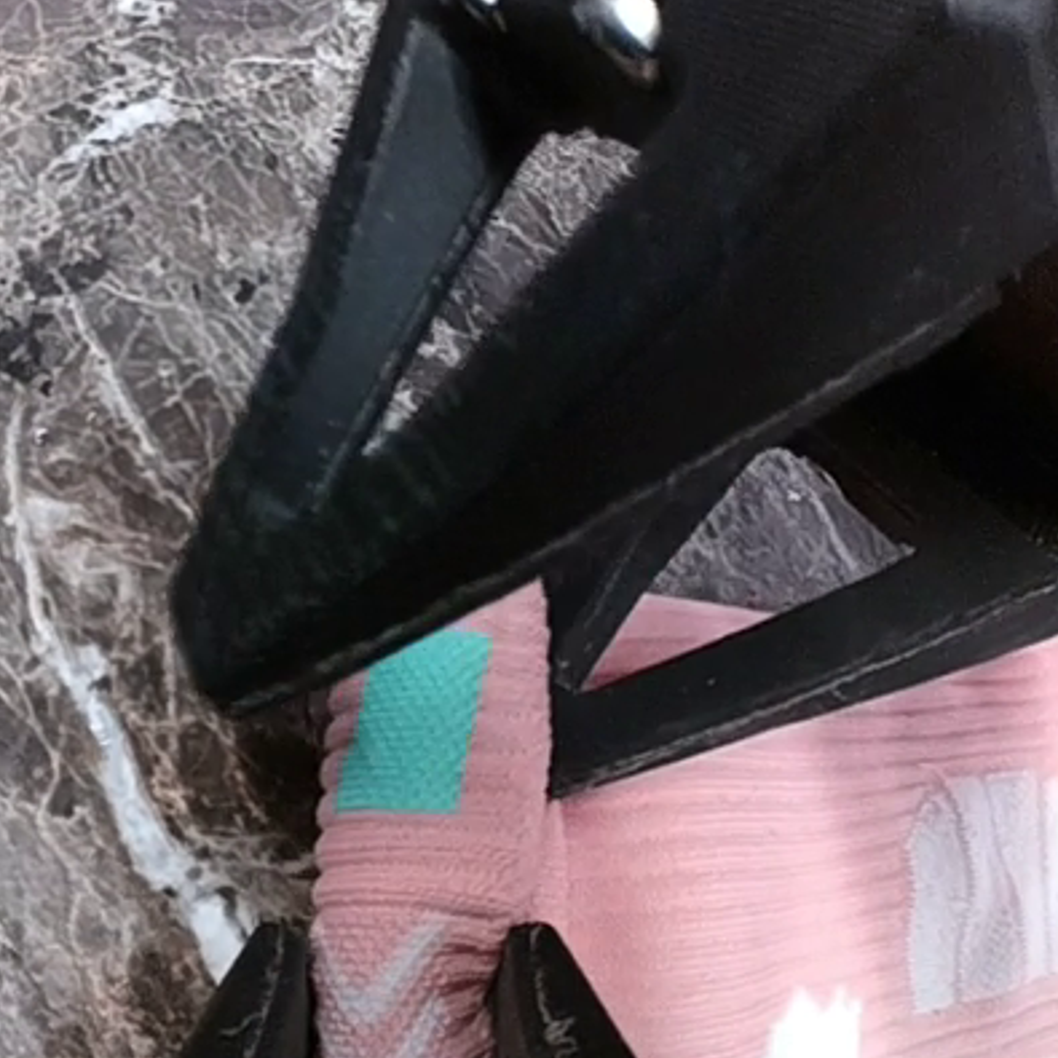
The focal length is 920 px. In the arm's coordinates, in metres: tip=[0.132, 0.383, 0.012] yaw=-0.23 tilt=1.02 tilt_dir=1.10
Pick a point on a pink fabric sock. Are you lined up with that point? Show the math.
Pink fabric sock: pixel (855, 914)
Spot straight below the gripper: (401, 966)
Gap right in the picture ≈ 0.073 m
Gap up in the picture ≈ 0.003 m
Picture right, in the arm's axes = (cos(yaw), sin(yaw)) = (cos(-0.23), sin(-0.23)) = (0.974, -0.228)
Picture up, in the arm's axes = (-sin(yaw), cos(yaw)) = (0.228, 0.974)
Move = gap right × picture right + gap up × picture up = 0.073 × (0.974, -0.228) + 0.003 × (0.228, 0.974) = (0.072, -0.014) m
New position = tip + move = (0.132, 0.383) + (0.072, -0.014) = (0.204, 0.369) m
Distance to move = √(0.072² + (-0.014)²) = 0.073 m
Lined up (within 0.02 m)? 0.073 ≥ 0.02, so no
